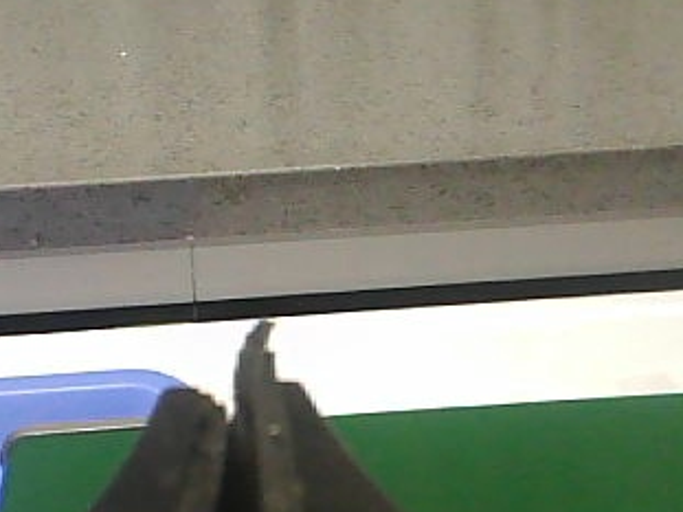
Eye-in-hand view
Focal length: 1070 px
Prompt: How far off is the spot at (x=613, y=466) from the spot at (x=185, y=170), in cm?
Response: 27.0

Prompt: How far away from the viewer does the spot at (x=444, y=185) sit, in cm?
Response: 58.6

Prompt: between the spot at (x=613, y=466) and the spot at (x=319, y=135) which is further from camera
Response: spot at (x=319, y=135)

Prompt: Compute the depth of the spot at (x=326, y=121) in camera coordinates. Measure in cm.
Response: 62.3

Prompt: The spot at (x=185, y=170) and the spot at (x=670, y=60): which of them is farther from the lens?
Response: spot at (x=670, y=60)

